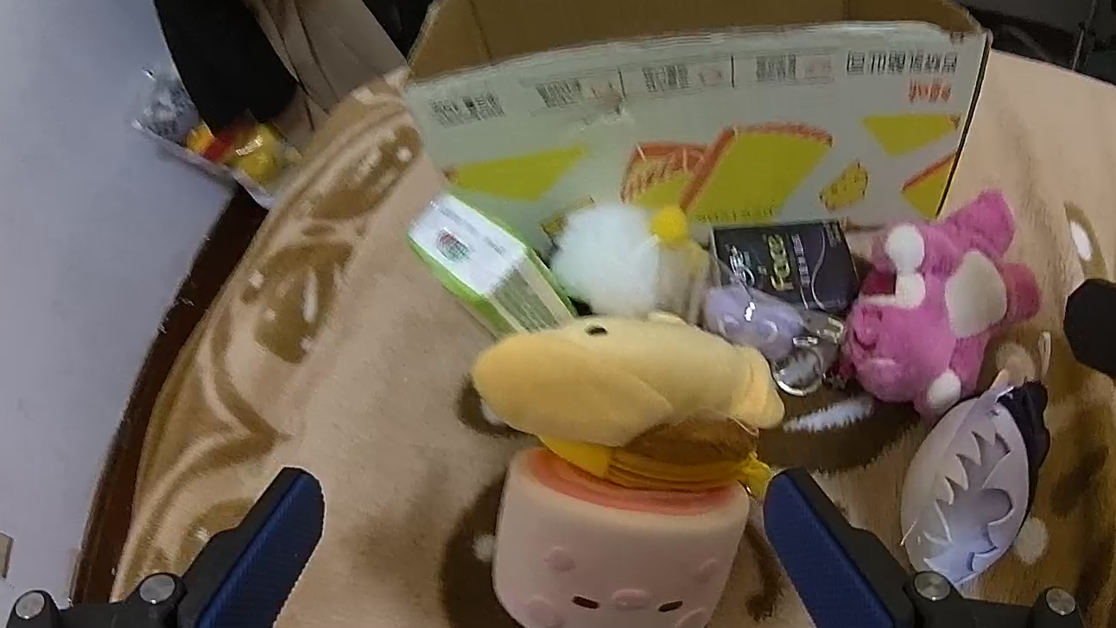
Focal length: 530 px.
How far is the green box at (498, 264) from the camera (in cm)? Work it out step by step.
True size: about 2.8 cm
Opposite edges: (462, 302), (521, 241)
Size in the image = sqrt((521 - 462)^2 + (302 - 241)^2) = 85 px
Distance from the camera = focal length * true size / size in the image = 530 * 2.8 / 85 = 17.5 cm
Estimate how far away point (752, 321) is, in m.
0.19
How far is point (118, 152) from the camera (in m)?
0.75
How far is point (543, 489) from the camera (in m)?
0.15
